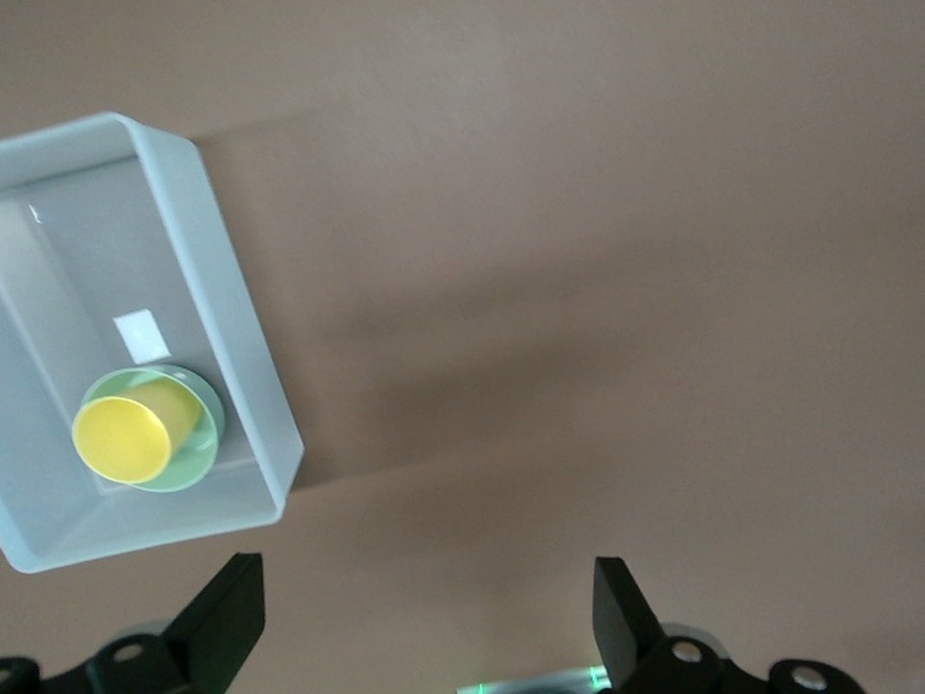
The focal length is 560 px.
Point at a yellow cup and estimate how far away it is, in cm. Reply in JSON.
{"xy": [126, 434], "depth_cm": 45.0}
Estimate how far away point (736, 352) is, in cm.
51.7
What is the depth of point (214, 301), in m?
0.427
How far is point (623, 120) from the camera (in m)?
0.456
